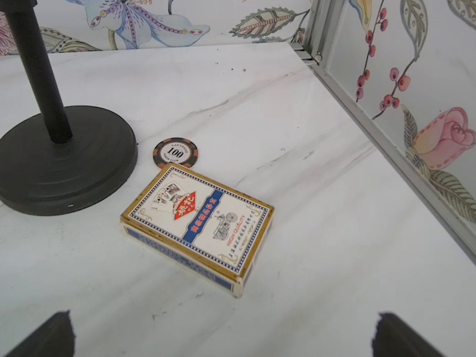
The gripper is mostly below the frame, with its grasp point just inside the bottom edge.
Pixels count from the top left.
<question>Estimate how much forward motion is left before the fingertips come level with the card box seen at <198, 226>. Report lengths in inches.</question>
<answer>3.9</answer>
<question>Does the card box seen at <198, 226> lie on the left-hand or right-hand side of the gripper?</question>
<answer>left</answer>
